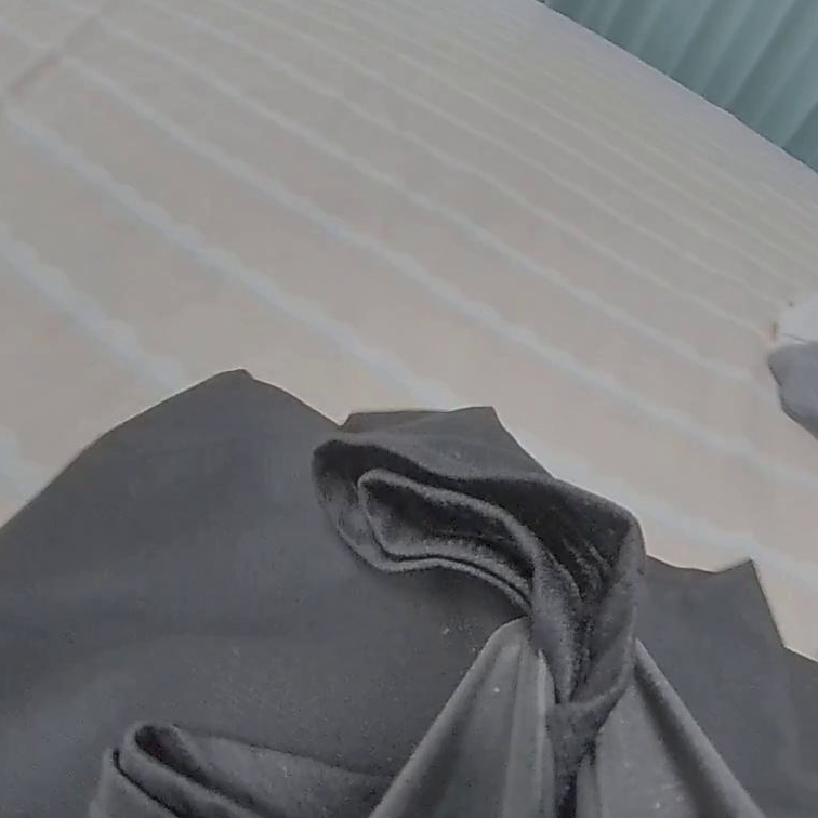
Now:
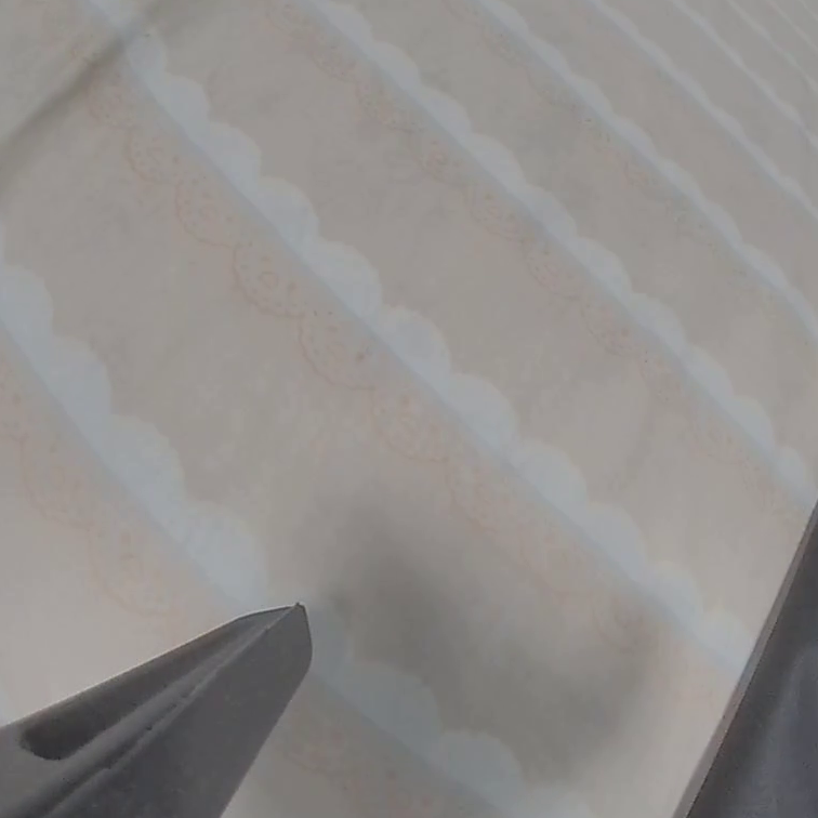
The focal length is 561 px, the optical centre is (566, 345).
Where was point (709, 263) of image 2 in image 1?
[234, 317]
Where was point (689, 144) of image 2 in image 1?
[243, 230]
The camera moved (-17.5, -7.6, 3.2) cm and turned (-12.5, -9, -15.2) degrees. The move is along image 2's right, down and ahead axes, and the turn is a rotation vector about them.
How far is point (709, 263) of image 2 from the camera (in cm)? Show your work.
Same point in image 1: (234, 317)
Lens distortion: too large to triangulate
Estimated depth ≈ 24.3 cm
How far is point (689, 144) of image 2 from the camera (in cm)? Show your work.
Same point in image 1: (243, 230)
Lens distortion: too large to triangulate
Estimated depth ≈ 27.2 cm
